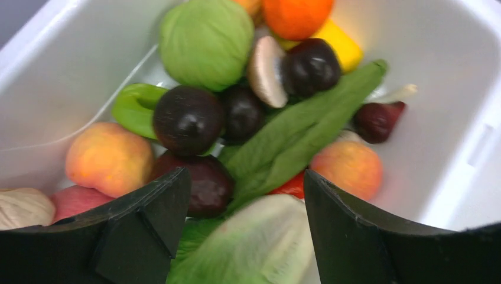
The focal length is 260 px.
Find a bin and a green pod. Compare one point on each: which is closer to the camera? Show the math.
Bin: at (80, 51), depth ~ 19.5 cm
Green pod: at (138, 97), depth ~ 25.9 cm
Compare the depths: 19.5 < 25.9
Closer: bin
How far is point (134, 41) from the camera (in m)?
0.244
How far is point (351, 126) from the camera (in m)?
0.300
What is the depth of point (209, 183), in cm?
24.9
